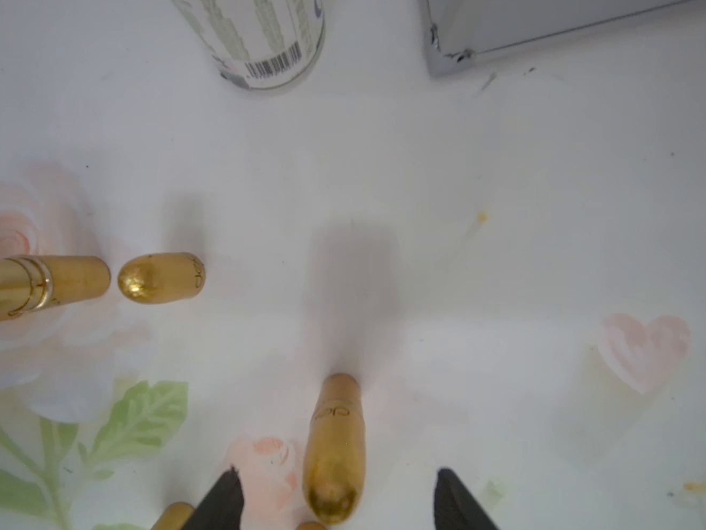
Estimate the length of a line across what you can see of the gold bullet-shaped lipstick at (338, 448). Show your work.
Real size ≈ 1.7 cm
Endpoints: (306, 447), (365, 450)
Apparent size = sqrt((365 - 306)^2 + (450 - 447)^2) = 59 px
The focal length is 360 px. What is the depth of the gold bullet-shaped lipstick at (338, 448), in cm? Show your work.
Depth = focal length * real size / apparent size = 360 * 1.7 / 59 = 10.4 cm
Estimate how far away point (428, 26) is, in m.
0.139
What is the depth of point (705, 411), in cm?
15.4
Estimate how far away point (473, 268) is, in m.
0.154
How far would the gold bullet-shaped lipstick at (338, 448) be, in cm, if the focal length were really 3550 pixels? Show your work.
Depth = focal length * real size / apparent size = 3550 * 1.7 / 59 = 102.3 cm
